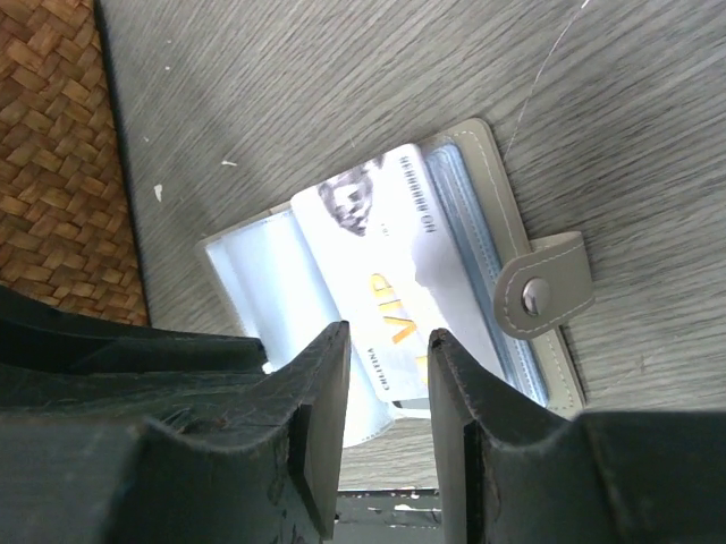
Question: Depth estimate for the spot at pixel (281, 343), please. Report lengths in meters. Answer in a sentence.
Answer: The distance from the camera to the spot at pixel (281, 343) is 0.212 m.

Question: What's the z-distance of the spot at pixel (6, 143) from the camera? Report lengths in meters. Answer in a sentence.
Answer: Measured from the camera, the spot at pixel (6, 143) is 0.225 m away.

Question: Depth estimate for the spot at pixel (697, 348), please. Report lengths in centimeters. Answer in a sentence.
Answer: Seen from the camera, the spot at pixel (697, 348) lies at a depth of 13.2 cm.

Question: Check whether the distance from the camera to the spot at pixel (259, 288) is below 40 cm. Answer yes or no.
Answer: yes

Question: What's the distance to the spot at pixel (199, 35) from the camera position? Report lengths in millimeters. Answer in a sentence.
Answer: The distance from the camera to the spot at pixel (199, 35) is 205 mm.

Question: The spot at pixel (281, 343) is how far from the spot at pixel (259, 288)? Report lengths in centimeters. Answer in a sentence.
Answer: The 3D distance between the spot at pixel (259, 288) and the spot at pixel (281, 343) comes to 2.6 cm.

